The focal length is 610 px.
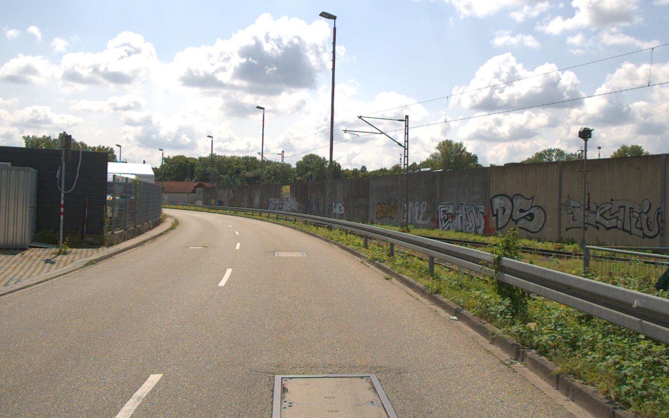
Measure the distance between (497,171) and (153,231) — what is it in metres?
19.8

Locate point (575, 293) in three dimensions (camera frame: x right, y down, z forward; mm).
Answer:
(2369, 795, 5979)

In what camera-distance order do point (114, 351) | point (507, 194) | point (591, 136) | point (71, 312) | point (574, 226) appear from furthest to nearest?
point (507, 194)
point (574, 226)
point (591, 136)
point (71, 312)
point (114, 351)

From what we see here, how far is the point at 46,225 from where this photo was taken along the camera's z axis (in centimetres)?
1950

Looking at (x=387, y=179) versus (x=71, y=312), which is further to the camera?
(x=387, y=179)

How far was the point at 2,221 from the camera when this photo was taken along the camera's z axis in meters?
16.3

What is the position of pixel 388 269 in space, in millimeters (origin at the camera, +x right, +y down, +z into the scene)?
(1189, 1268, 13355)

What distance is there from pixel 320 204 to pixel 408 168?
25803 millimetres

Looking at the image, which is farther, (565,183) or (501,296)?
(565,183)

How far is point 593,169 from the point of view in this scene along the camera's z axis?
29.0m

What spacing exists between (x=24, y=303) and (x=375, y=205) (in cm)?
4384

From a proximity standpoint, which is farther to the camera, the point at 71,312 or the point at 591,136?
the point at 591,136

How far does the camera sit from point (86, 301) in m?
9.61

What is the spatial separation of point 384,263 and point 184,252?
721cm

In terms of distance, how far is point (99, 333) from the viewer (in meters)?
7.19

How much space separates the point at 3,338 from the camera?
23.0ft

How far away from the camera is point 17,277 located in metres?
12.2

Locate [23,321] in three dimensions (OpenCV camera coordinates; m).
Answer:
(-4.05, 1.40, 7.90)

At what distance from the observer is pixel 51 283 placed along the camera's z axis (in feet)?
38.1

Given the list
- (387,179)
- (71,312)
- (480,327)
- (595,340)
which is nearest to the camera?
(595,340)

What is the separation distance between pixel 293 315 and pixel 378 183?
4376 centimetres

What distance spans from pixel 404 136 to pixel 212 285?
1233 inches

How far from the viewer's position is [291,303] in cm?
955
